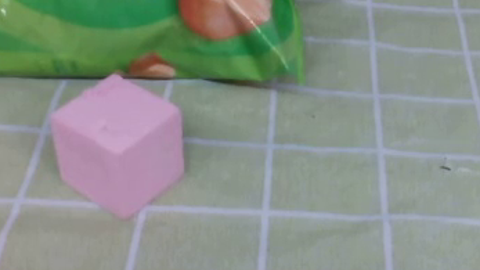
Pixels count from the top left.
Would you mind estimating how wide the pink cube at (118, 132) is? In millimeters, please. About 53 mm, judging by the image.
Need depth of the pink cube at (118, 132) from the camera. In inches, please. Estimated at 12.2 in.
